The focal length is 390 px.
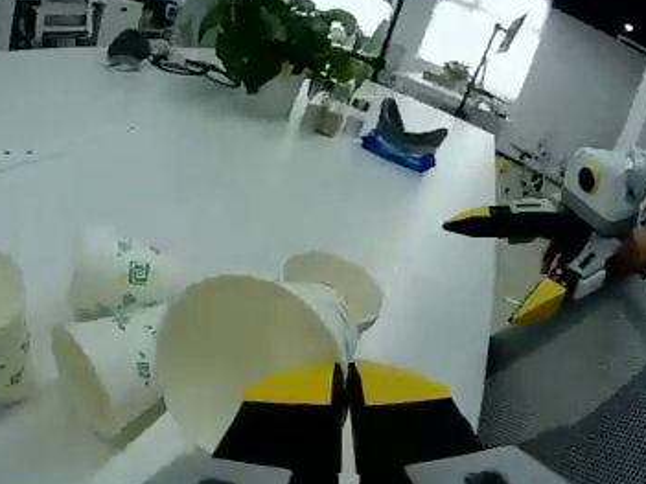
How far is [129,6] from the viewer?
7.925 ft

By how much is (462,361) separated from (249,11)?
28.36 inches

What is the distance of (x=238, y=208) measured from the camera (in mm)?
487

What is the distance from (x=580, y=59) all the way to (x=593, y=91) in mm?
478

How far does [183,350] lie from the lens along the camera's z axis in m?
0.129

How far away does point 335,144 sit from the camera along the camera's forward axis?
0.834 m

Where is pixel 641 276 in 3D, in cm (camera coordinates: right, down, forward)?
(31.6, 5.1, 29.5)

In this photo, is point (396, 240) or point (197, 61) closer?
point (396, 240)

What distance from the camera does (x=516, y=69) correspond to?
4.487m

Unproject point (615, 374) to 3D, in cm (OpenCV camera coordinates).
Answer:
(25.6, 13.3, 26.3)

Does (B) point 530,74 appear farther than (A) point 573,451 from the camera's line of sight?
Yes

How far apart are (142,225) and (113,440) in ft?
0.819

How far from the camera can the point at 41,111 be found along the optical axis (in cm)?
51.6

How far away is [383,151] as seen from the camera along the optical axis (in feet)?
2.756

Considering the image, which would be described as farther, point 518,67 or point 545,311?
point 518,67

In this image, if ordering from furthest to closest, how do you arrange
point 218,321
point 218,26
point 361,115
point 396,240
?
1. point 361,115
2. point 218,26
3. point 396,240
4. point 218,321

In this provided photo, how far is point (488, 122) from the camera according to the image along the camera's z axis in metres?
3.112

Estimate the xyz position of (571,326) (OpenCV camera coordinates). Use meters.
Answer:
(0.250, 0.097, 0.336)

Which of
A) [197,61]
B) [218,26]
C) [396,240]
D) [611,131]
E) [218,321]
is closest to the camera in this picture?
[218,321]

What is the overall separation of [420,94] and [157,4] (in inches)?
164.52

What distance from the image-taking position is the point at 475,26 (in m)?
4.529

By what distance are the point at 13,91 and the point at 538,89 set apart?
5.570 metres

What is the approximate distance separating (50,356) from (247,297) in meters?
0.220
